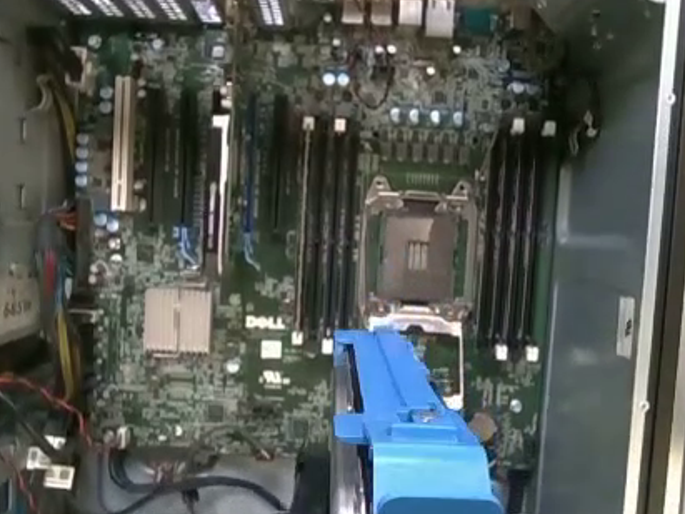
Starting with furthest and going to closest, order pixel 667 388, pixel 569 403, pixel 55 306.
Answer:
pixel 569 403
pixel 55 306
pixel 667 388

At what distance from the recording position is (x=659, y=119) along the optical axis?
11.65 inches

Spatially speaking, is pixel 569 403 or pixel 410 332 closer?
pixel 569 403

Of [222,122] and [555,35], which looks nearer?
[222,122]

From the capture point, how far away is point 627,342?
33.0 centimetres

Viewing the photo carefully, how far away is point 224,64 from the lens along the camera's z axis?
0.44 metres

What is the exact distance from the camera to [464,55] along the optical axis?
0.44m

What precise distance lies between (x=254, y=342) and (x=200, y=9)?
0.21 m

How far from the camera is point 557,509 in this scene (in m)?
0.41

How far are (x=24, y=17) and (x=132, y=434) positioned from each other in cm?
27.1

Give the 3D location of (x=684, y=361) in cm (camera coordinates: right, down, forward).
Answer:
(25.0, 7.7, 47.5)

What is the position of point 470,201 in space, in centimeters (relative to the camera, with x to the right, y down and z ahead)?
(8.6, -3.7, 44.2)

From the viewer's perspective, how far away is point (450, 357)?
446 millimetres

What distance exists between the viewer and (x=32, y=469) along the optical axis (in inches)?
15.51

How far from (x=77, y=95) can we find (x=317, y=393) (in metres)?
0.25

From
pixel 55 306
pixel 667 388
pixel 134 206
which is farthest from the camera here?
pixel 134 206

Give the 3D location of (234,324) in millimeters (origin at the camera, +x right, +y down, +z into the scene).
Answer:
(-74, 46, 442)

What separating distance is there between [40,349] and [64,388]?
58mm

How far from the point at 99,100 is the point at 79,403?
0.20m

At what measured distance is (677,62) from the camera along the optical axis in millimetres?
294

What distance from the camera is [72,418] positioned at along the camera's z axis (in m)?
0.41

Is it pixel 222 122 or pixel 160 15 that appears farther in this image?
pixel 160 15

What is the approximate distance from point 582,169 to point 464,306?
0.12 m
